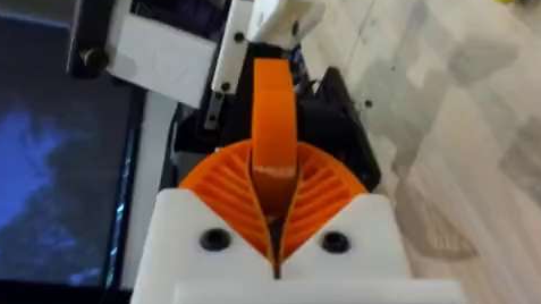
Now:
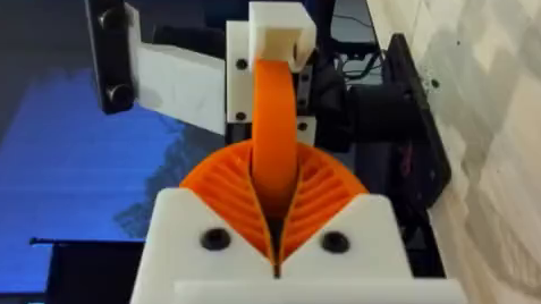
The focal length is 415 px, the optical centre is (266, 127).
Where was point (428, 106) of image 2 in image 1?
[360, 122]
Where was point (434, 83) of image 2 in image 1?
[368, 103]
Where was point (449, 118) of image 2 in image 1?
[381, 130]
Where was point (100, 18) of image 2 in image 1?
out of view
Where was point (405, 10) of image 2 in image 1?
[341, 48]
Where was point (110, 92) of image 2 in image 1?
[84, 55]
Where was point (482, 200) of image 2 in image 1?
[410, 192]
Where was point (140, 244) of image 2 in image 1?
[1, 285]
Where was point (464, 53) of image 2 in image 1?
[398, 76]
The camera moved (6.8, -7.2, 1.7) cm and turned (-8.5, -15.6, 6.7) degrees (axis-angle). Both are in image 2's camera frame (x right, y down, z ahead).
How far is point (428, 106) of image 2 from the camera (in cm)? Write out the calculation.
In image 1: (360, 122)
Lens distortion: small
Corrected for the turn = (360, 122) rotated by (8.5, 15.6, -6.7) degrees = (487, 36)
Disparity in y = 36 − 106 = -70 px
Pixels from centre = 36 − 127 = -91 px
Depth = (focal length × move down − pixels from centre × move ahead) / disparity = (415 × (-7.2) − (-91) × 1.7) / (-70) = (-2988 − (-154.7)) / (-70) = -2833.3 / (-70) = 40.5 cm
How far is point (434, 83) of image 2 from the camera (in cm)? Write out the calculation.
In image 1: (368, 103)
Lens distortion: small
Corrected for the turn = (368, 103) rotated by (8.5, 15.6, -6.7) degrees = (496, 13)
Disparity in y = 13 − 83 = -70 px
Pixels from centre = 13 − 127 = -114 px
Depth = (focal length × move down − pixels from centre × move ahead) / disparity = (415 × (-7.2) − (-114) × 1.7) / (-70) = (-2988 − (-193.8)) / (-70) = -2794.2 / (-70) = 39.9 cm
